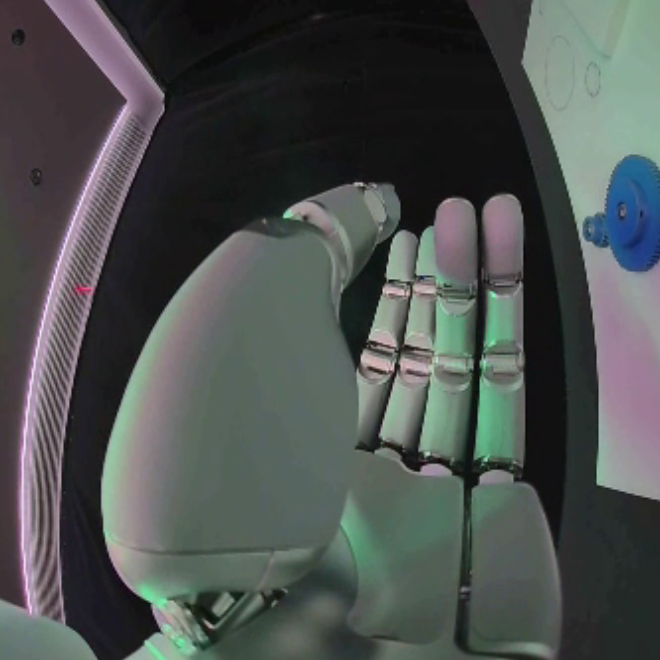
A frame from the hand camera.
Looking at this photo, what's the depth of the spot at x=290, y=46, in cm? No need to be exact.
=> 89
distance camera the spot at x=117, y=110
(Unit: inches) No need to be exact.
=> 40
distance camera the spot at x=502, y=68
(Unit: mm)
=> 296
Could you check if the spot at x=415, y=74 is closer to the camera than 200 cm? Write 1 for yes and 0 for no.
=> 1
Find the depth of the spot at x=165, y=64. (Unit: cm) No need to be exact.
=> 111
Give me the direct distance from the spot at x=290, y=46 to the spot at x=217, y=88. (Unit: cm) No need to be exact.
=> 40
